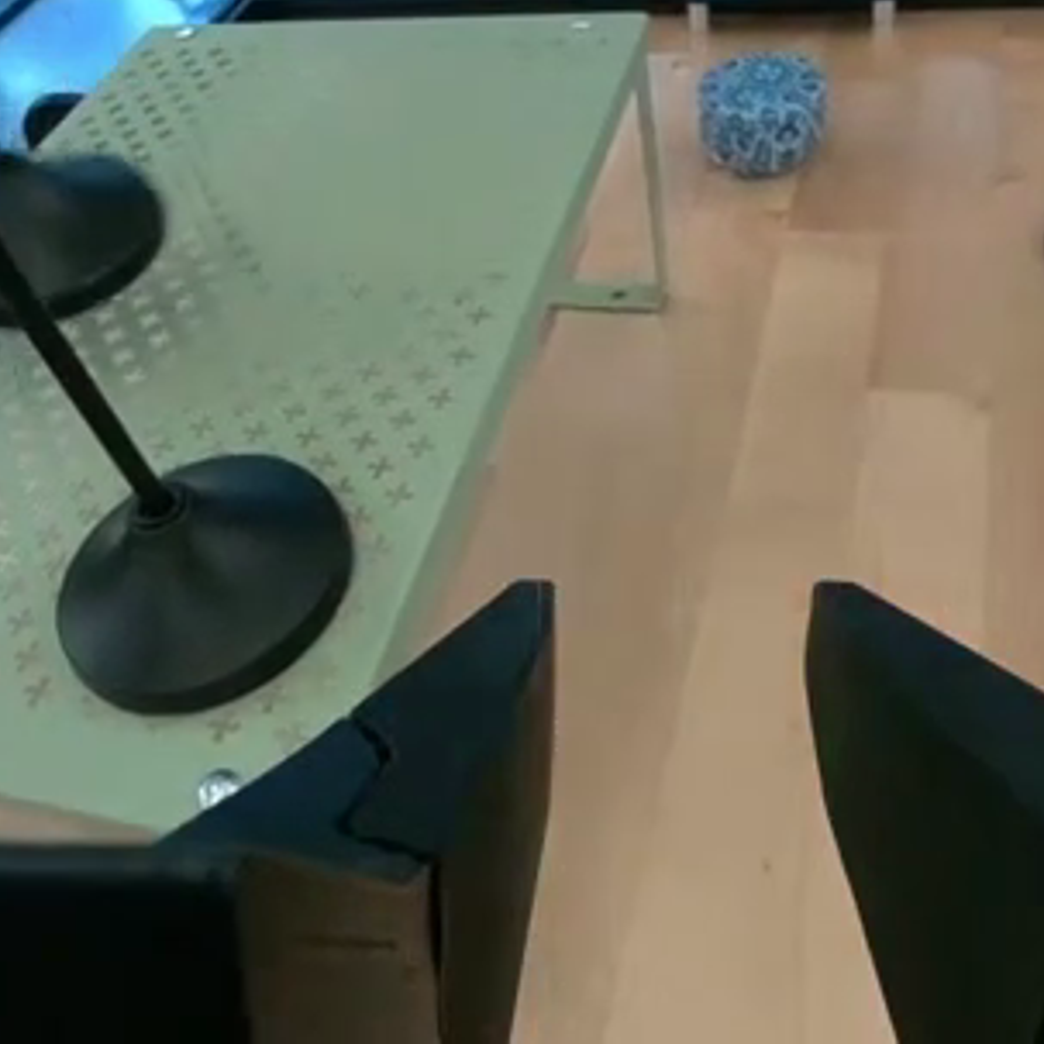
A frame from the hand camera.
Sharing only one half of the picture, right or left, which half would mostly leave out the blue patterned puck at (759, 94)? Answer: left
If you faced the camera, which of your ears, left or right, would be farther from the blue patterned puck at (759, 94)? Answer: right
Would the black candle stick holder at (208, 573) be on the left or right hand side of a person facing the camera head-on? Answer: right
